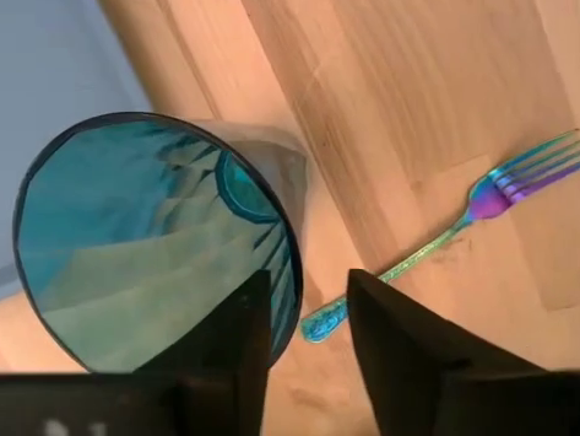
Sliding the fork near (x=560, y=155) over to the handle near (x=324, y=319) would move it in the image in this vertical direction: down.
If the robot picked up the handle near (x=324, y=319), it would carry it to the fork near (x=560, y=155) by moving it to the right in the frame.
